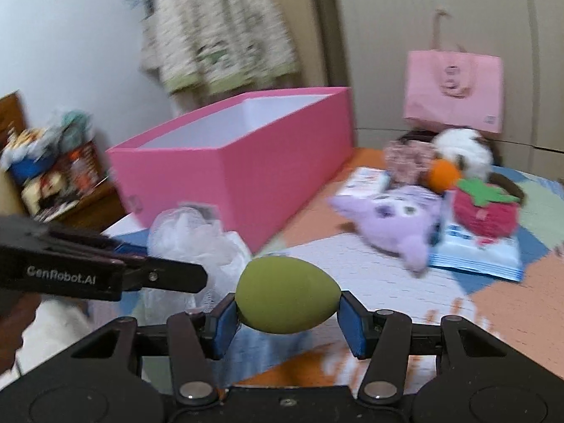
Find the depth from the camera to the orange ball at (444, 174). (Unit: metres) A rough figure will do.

0.32 metres

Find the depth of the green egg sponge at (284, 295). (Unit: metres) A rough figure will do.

0.13 metres

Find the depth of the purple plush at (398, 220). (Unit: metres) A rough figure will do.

0.25 metres

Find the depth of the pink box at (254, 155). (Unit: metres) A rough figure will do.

0.28 metres

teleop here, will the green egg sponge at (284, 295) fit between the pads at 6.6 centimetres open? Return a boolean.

true

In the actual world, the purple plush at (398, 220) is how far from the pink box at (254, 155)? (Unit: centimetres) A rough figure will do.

14 centimetres

